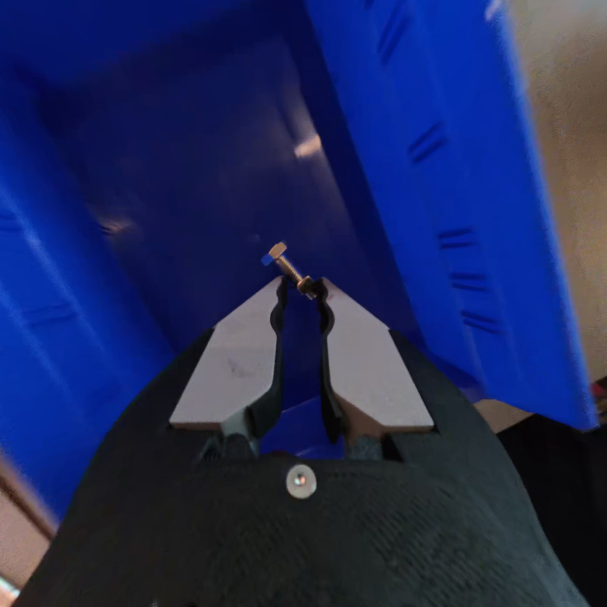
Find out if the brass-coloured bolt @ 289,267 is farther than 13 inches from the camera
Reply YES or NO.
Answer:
NO
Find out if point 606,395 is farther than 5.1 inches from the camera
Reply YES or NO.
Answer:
YES
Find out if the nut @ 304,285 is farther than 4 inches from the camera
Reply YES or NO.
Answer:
YES
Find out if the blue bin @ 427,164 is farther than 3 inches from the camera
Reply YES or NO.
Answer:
YES
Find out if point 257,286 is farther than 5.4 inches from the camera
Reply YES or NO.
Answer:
YES
